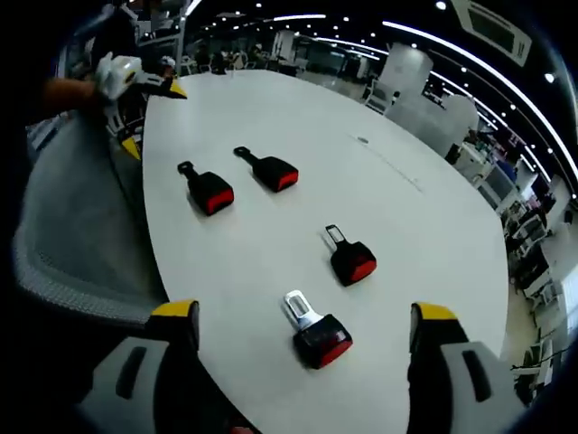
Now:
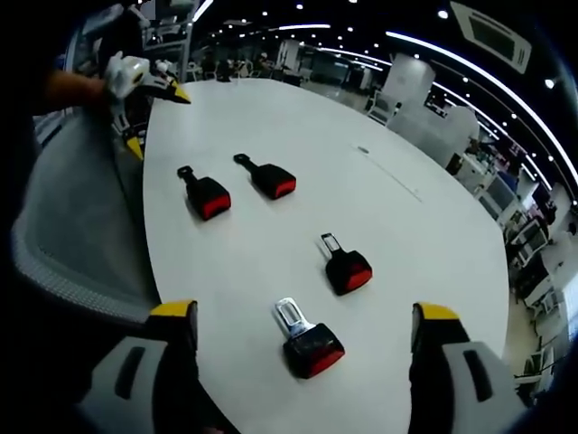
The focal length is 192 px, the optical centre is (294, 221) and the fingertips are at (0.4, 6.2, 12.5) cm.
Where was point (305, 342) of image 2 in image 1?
[314, 334]
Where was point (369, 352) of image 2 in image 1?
[376, 342]
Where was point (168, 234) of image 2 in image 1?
[171, 231]
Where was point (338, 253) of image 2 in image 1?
[342, 244]
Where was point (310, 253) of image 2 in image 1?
[315, 245]
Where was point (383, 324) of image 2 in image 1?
[388, 314]
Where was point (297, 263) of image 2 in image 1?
[303, 255]
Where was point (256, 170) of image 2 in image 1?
[257, 163]
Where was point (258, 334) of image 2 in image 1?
[266, 327]
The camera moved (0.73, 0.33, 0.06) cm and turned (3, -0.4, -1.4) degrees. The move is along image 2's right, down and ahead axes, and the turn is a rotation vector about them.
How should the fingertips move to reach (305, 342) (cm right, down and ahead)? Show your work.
Same point in image 1: (314, 334)
Lens distortion: too large to triangulate
Estimated depth: about 15.1 cm
Right of the camera: about 0.9 cm
Down from the camera: about 11.1 cm
Offset = (right, down, depth) - fingertips = (0.9, 11.1, 15.1) - (0.4, 6.2, 12.5) = (0.5, 4.9, 2.6) cm
Between the fingers? no
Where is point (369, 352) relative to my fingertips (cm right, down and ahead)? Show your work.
Same point in image 1: (376, 342)
Lens distortion: too large to triangulate
Estimated depth: about 17.6 cm
Right of the camera: about 8.9 cm
Down from the camera: about 15.5 cm
Offset = (right, down, depth) - fingertips = (8.9, 15.5, 17.6) - (0.4, 6.2, 12.5) = (8.5, 9.3, 5.1) cm
Between the fingers? no
